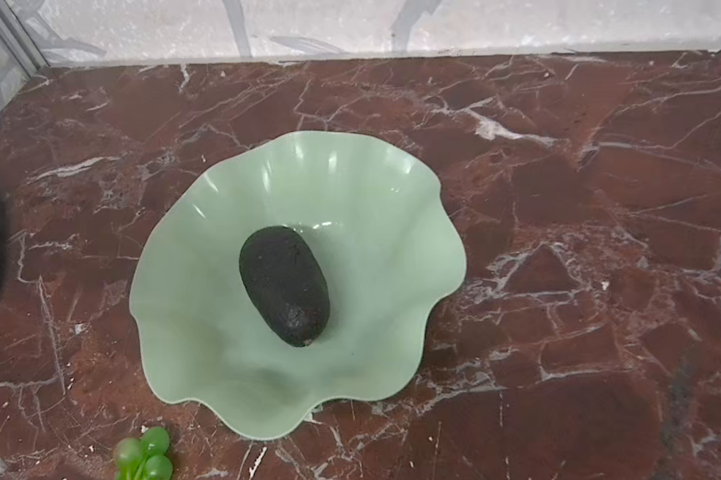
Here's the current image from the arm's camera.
Assuming the dark avocado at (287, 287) stays put, should the bowl at (340, 186) be carried down or up in the picture to reach it? Answer: Down.
Is the dark avocado narrow enough to fit in the gripper, which opens to 3cm? Reply YES or NO. Answer: NO.
